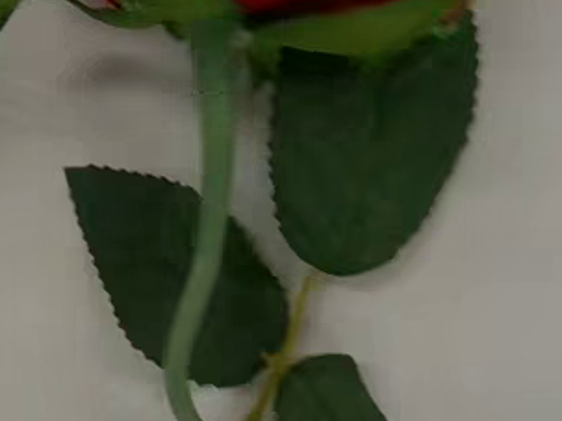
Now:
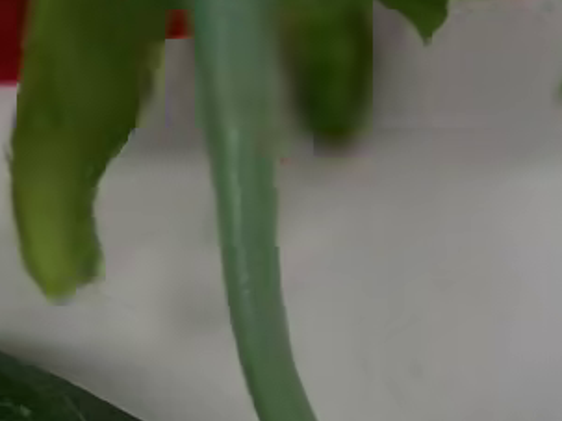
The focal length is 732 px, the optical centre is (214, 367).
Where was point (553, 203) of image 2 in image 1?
[46, 289]
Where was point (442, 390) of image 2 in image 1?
out of view
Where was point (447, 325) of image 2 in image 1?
out of view
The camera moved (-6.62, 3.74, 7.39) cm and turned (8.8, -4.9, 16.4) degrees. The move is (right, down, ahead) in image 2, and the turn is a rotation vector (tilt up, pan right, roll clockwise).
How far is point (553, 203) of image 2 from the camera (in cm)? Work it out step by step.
In image 1: (46, 289)
Lens distortion: small
Corrected for the turn = (46, 289) rotated by (-8.8, 4.9, -16.4) degrees = (111, 442)
Disparity in x = 111 - 553 = -442 px
Pixels from centre = 111 - 214 = -103 px
Depth = (focal length · move right - pixels from centre · move ahead) / disparity = (732 · (-6.62) - (-103) · 7.39) / (-442) = (-4845.84 - (-761.17)) / (-442) = -4084.67 / (-442) = 9.2 cm
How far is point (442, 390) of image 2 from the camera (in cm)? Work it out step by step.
In image 1: out of view, so can't triangulate
Estimated depth ≈ 9.6 cm
